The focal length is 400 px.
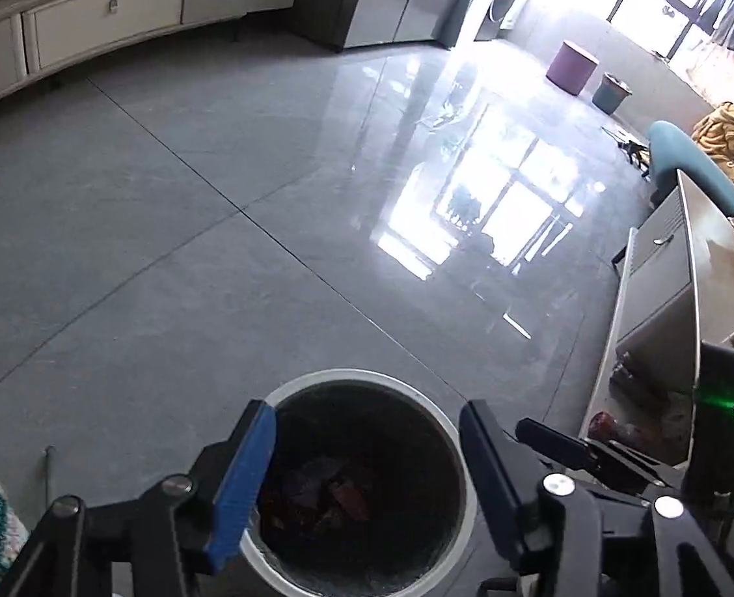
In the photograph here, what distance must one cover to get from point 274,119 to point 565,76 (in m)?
2.440

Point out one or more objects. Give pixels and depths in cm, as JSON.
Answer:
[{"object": "round trash bin", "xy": [441, 571], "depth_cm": 31.6}, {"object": "grey tiled floor", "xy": [191, 228], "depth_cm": 78.6}, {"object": "white coffee table", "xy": [698, 280], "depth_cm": 55.6}]

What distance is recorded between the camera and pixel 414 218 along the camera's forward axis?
1011 millimetres

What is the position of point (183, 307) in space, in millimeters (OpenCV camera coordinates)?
(-337, 16, 683)

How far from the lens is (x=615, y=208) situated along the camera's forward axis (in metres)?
1.509

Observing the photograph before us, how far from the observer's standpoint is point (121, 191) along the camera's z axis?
2.593 feet

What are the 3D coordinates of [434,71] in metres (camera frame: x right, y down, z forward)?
(0.329, -1.110, 1.717)

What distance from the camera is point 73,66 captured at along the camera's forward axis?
1022mm

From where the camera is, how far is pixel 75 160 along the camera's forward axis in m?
0.799

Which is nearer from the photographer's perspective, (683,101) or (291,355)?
(291,355)

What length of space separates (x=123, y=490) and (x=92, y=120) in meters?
1.033

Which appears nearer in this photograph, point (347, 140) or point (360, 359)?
point (360, 359)

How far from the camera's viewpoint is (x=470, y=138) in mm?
1389

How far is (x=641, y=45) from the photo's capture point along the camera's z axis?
7.414ft

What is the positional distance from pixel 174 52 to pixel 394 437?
158.4cm

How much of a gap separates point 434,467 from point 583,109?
2.886 m

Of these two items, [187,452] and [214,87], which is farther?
[214,87]

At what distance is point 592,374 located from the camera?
895 millimetres
